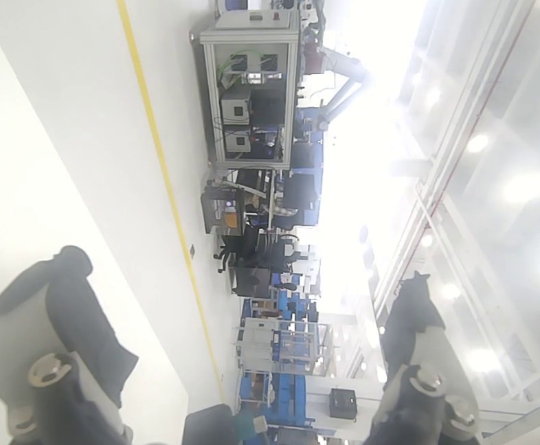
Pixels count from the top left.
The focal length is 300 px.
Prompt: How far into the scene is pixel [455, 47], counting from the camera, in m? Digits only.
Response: 5.855

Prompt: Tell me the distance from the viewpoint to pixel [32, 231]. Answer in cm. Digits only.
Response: 34.1

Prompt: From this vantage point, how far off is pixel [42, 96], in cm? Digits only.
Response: 122.2

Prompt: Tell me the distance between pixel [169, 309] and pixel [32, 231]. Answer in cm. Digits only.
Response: 233.0

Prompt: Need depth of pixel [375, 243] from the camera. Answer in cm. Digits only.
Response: 683.5

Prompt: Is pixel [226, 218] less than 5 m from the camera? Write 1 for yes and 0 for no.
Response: 1

